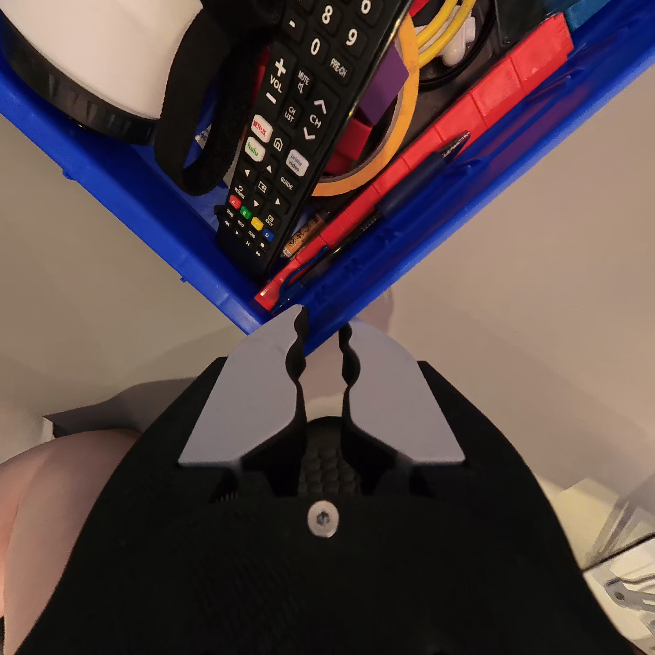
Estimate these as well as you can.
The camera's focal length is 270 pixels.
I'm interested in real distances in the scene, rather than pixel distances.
the spot at pixel <219, 404> ↔ the spot at pixel <302, 485> distance: 22.9 cm
depth reading for the spot at pixel <219, 404>: 7.8 cm
camera-to-spot at pixel <110, 176> distance: 13.6 cm
